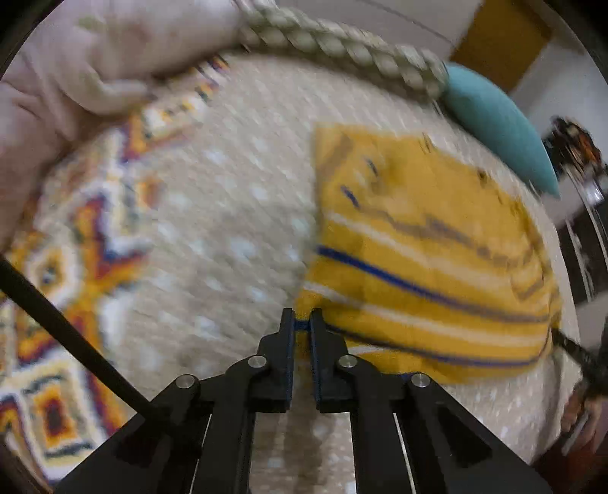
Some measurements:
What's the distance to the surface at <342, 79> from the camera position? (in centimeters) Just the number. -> 32.8
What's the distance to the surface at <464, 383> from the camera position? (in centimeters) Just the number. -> 14.1
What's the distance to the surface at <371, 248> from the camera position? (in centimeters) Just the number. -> 14.6
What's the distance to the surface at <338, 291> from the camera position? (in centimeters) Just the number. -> 14.1
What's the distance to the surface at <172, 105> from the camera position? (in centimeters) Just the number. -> 22.1
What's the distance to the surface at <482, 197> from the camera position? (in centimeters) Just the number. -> 24.4
